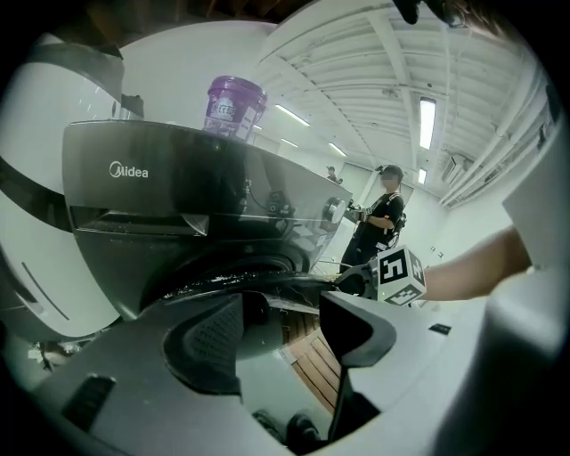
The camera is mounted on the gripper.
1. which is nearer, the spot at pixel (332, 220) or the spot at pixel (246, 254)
The spot at pixel (246, 254)
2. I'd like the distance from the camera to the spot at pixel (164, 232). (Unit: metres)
0.140 metres
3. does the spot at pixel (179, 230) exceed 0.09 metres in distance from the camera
Yep
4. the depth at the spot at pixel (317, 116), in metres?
2.876 metres
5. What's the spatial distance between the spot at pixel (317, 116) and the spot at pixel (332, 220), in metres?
4.003 metres
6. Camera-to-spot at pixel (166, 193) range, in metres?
0.120 metres
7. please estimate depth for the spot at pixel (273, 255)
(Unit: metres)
0.297 metres
